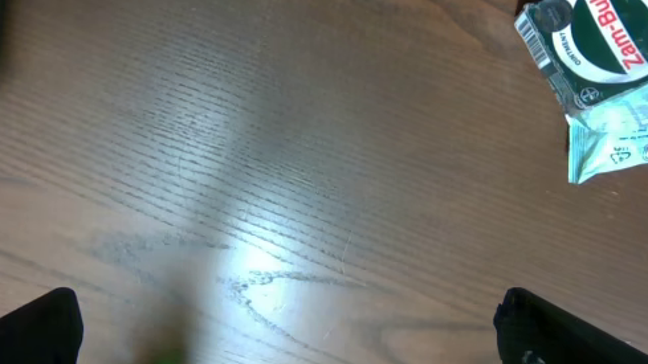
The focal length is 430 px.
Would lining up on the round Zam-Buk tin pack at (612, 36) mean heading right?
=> Yes
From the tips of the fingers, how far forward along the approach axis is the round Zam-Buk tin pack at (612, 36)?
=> Approximately 15.0 cm
